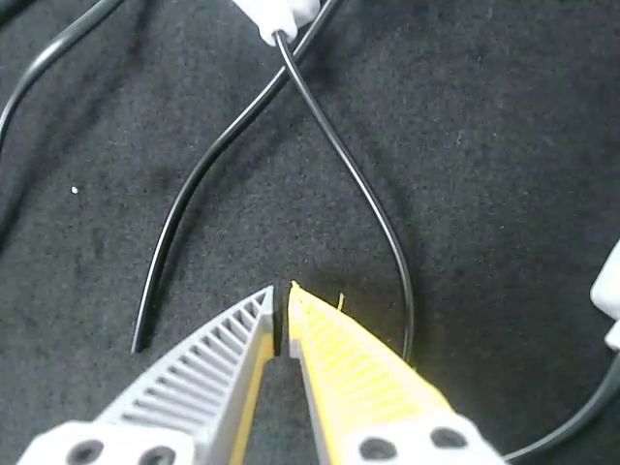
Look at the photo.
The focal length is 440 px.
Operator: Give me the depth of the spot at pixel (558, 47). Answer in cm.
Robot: approximately 13.2 cm
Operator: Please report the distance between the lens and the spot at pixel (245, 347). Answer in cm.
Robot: approximately 10.0 cm
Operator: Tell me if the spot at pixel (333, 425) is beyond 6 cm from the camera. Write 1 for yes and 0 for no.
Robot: 1
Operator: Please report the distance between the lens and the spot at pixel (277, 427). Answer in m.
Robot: approximately 0.134 m
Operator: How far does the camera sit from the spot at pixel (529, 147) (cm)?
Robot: approximately 13.1 cm
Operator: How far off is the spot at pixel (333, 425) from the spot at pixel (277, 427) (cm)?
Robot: approximately 6.1 cm
